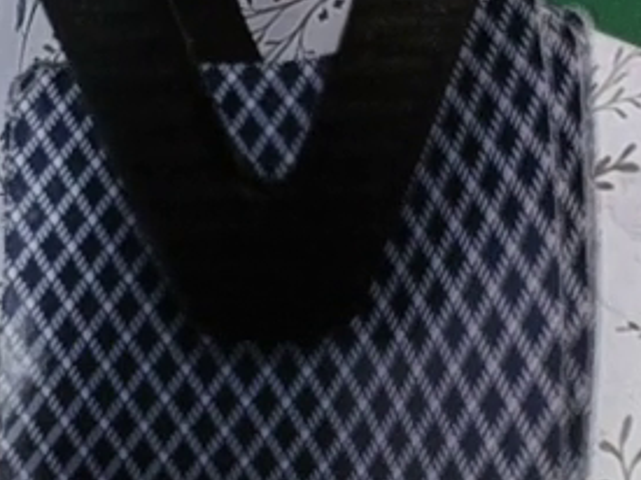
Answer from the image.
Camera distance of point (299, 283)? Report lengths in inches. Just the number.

2.7

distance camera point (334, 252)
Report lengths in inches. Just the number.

2.7

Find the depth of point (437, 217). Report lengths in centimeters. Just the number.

6.9

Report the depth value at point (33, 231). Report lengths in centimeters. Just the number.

7.7

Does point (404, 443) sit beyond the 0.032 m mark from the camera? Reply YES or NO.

YES.

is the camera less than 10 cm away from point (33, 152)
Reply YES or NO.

YES.

